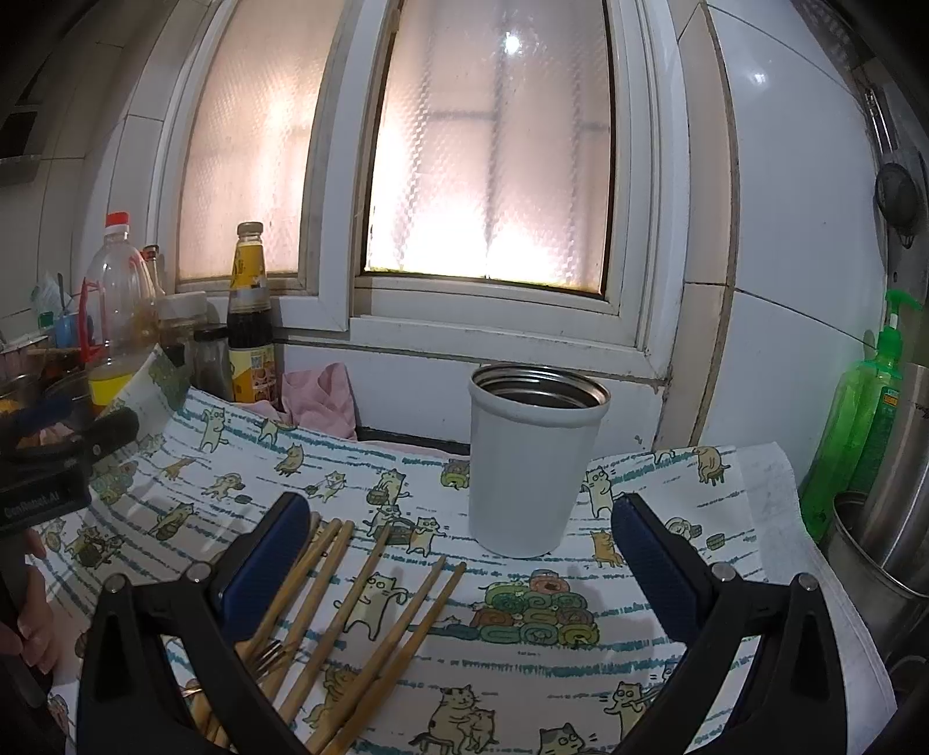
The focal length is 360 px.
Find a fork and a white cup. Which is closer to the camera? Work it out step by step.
Fork: pixel (265, 656), depth ≈ 12.7 cm
White cup: pixel (532, 458), depth ≈ 19.5 cm
Comparison: 12.7 < 19.5
Answer: fork
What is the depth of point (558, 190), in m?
0.386
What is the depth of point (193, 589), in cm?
4.9
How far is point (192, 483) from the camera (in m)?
0.253
